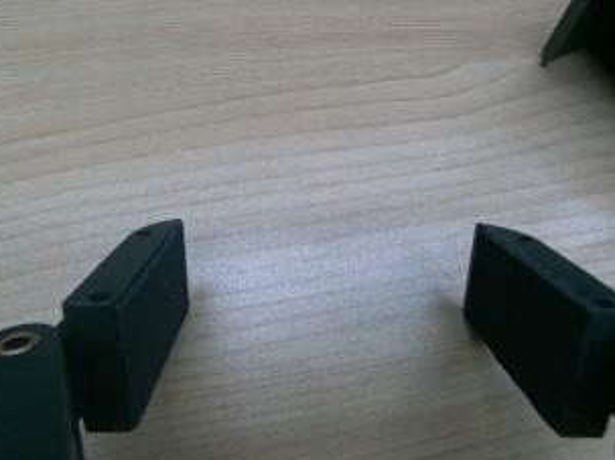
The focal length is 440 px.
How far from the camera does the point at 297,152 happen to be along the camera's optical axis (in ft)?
0.43

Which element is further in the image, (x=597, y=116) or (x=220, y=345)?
(x=597, y=116)

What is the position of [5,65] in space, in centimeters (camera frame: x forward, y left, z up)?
(14.4, 10.3, 5.6)

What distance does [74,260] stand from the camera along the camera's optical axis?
0.369ft

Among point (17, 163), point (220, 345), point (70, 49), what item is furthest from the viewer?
point (70, 49)

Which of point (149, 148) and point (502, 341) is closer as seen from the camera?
point (502, 341)

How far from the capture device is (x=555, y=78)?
0.500 feet

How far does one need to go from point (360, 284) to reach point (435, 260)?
22 mm

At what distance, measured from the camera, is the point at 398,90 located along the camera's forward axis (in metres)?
0.15

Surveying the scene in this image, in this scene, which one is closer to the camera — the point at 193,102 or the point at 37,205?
the point at 37,205

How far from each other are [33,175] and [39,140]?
1.3 centimetres

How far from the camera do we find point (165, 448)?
0.09 meters

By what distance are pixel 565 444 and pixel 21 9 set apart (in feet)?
0.70

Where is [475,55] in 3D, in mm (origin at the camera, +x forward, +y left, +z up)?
(156, -59, 61)

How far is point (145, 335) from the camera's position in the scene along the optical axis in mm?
72

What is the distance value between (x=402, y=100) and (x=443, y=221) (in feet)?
0.15

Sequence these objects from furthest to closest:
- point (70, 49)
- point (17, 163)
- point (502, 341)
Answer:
point (70, 49) > point (17, 163) > point (502, 341)

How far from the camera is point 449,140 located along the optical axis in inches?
5.41

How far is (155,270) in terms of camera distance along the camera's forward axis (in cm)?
7.6

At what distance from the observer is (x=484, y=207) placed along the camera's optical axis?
126 millimetres

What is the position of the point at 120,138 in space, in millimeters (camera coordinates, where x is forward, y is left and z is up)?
(132, 57, 28)

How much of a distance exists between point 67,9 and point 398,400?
0.17 metres
